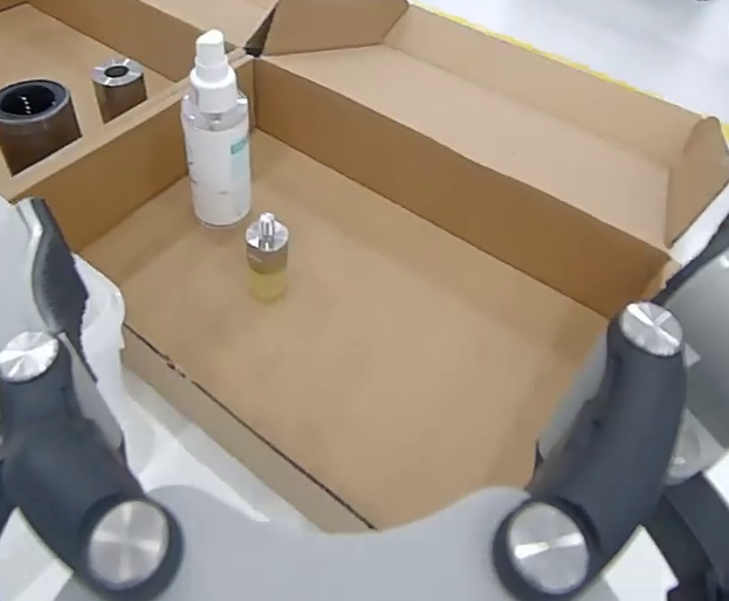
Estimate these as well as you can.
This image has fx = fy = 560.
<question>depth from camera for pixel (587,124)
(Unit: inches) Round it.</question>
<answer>20 inches</answer>
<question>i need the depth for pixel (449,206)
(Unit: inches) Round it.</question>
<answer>15 inches</answer>
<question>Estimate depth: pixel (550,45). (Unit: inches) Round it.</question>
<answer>72 inches</answer>
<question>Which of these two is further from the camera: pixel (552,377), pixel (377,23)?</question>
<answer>Pixel (377,23)</answer>
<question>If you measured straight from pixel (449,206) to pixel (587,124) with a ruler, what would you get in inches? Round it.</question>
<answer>8 inches</answer>
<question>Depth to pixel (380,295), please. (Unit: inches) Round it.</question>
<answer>15 inches</answer>
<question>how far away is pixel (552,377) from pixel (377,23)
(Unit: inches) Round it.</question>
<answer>15 inches</answer>
